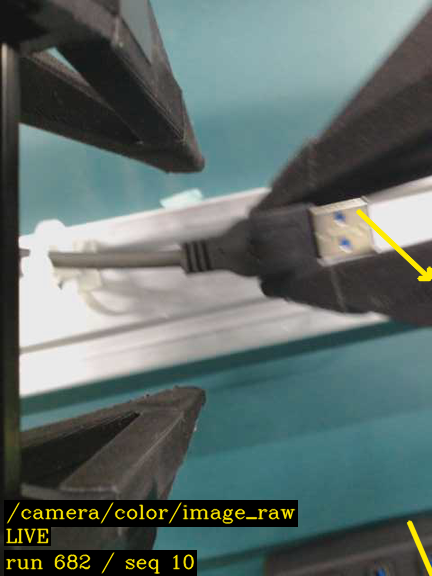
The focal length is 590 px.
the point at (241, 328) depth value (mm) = 230
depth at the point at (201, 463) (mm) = 252
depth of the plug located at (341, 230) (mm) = 133
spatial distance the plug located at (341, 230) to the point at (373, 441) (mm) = 150
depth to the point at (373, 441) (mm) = 253
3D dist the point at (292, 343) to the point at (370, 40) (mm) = 136
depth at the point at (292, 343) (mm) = 254
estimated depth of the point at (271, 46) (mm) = 253
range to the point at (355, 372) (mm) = 253
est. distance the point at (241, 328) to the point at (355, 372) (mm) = 59
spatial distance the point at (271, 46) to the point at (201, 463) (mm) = 183
